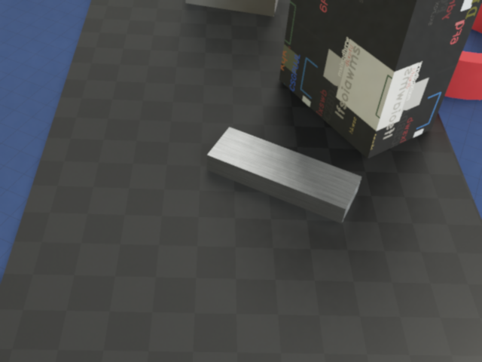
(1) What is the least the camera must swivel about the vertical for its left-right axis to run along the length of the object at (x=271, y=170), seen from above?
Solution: 26 degrees
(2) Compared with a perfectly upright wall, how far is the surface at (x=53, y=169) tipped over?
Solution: 90 degrees
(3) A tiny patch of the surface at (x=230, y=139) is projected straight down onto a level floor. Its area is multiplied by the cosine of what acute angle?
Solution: 0 degrees
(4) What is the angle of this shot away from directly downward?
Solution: 44 degrees
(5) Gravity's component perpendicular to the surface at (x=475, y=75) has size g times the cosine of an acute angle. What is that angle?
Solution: 90 degrees
